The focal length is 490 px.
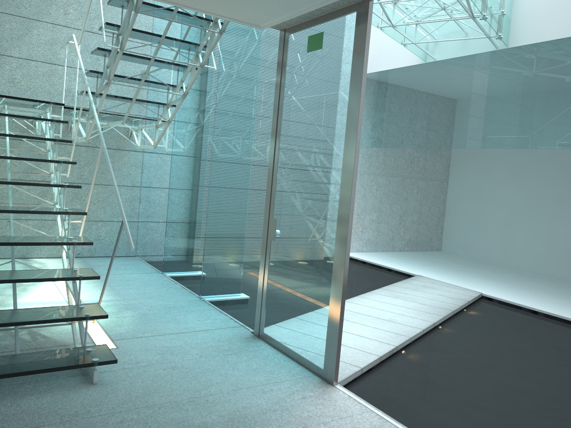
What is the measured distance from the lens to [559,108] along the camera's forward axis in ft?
15.7

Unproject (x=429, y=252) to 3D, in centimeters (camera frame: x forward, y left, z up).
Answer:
(838, -244, -94)

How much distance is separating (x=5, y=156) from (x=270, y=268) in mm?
1946

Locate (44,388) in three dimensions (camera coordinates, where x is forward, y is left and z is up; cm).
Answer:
(232, 113, -90)

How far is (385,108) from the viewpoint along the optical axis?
6770 millimetres

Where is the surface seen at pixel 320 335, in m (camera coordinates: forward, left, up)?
(2.76, -0.19, -0.77)

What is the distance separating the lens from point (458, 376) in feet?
10.1

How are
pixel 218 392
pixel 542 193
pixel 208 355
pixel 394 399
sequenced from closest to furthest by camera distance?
pixel 218 392 < pixel 394 399 < pixel 208 355 < pixel 542 193

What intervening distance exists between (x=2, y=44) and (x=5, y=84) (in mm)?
380

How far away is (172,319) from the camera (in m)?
3.53

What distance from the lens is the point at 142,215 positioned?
5565mm

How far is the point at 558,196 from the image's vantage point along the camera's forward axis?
7017 mm

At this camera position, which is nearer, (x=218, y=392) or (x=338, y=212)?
(x=218, y=392)

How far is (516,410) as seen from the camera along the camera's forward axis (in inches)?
105

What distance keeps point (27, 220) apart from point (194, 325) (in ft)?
8.81

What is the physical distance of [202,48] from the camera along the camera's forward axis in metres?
3.97

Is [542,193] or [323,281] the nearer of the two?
[323,281]

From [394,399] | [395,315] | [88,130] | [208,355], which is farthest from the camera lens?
[88,130]

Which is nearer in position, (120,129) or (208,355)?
(208,355)

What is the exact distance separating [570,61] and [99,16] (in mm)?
4786

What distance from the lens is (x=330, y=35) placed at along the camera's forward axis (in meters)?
2.81

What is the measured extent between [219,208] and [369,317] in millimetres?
1498

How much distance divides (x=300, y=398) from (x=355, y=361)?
2.18 feet
